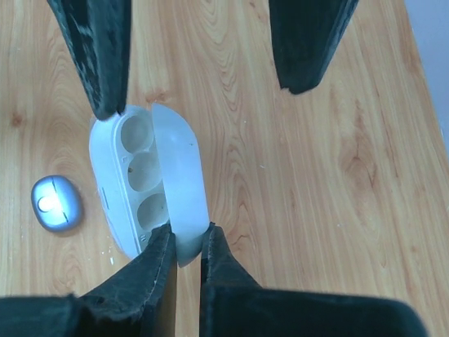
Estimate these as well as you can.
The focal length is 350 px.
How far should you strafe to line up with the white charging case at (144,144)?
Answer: Should be 0.6 in left.
